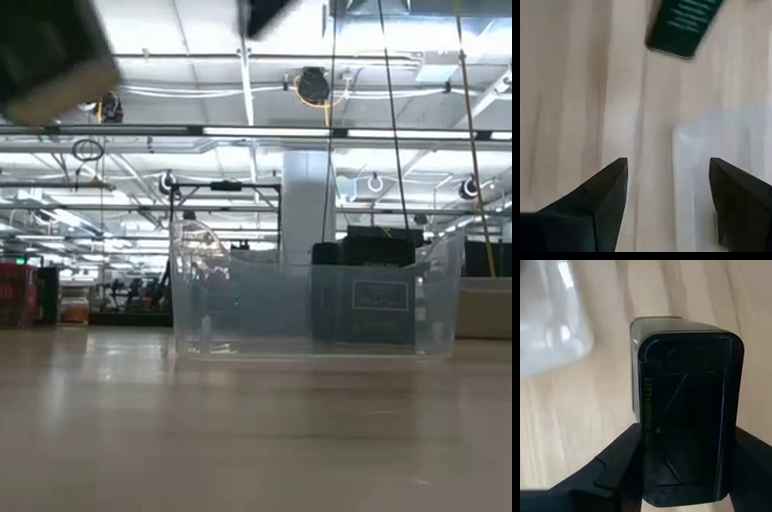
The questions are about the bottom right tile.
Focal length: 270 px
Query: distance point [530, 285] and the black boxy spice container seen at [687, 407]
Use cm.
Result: I'd say 29.5 centimetres.
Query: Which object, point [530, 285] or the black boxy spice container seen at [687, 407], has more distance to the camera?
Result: Point [530, 285] sits farther back.
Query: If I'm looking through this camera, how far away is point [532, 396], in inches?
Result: Looks like 11.7 inches.
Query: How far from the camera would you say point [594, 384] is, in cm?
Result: It's about 29.4 centimetres away.
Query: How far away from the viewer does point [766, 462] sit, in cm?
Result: Estimated at 7.0 centimetres.
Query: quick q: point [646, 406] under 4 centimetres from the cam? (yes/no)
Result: No.
